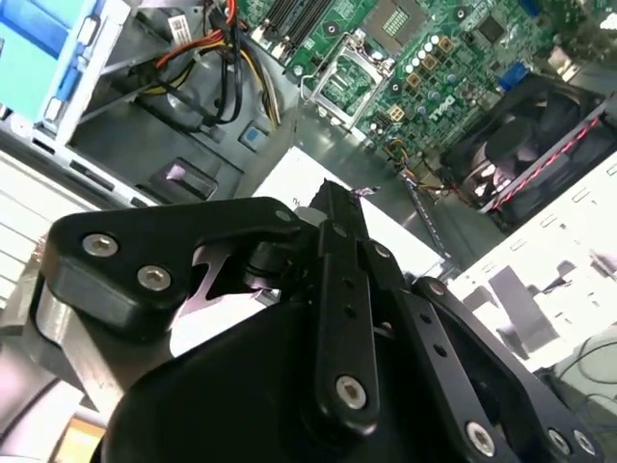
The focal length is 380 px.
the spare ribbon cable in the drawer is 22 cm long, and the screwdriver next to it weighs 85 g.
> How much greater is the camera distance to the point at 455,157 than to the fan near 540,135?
My estimate is 57 mm.
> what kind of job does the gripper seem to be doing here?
working inside an open desktop computer
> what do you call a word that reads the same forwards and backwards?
a palindrome
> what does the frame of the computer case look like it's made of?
sheet metal
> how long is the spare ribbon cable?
the spare ribbon cable is 22 cm long.
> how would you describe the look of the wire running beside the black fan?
red and black, twisted together
